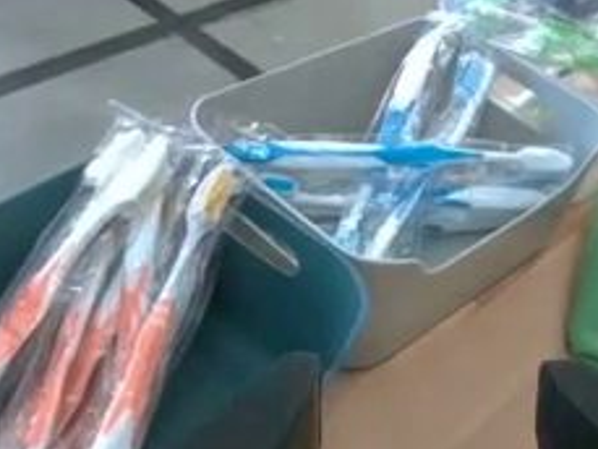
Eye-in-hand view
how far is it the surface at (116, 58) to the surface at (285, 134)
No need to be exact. around 72 in
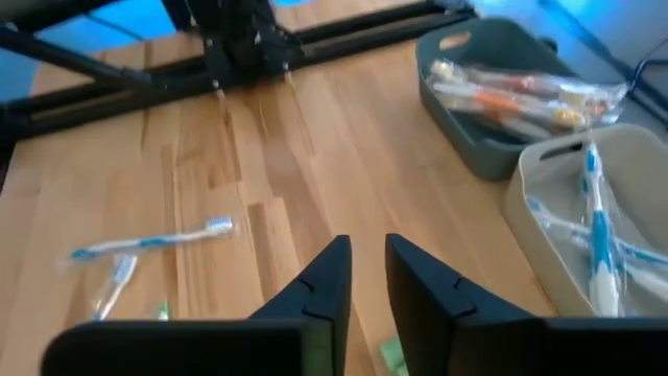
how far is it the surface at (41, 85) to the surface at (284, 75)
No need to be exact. around 16 in
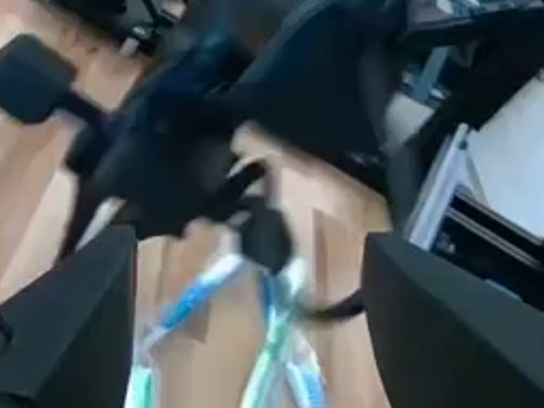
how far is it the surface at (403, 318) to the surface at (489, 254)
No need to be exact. around 30 in
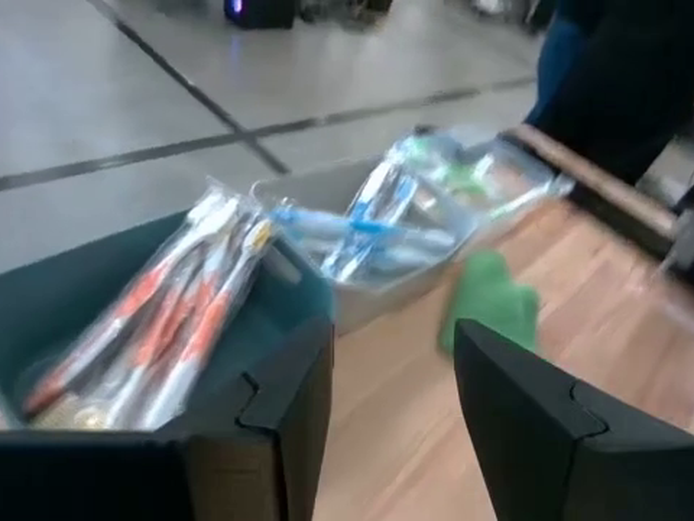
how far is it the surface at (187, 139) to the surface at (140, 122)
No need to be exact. around 9 in
